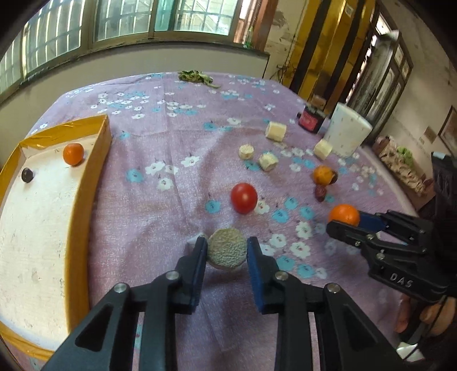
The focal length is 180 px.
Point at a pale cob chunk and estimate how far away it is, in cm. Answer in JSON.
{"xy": [226, 252], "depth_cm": 11.6}
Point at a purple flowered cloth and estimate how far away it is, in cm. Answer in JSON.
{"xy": [160, 137], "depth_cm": 24.9}
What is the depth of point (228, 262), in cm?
11.3
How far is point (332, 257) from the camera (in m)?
0.18
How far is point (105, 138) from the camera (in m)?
0.20
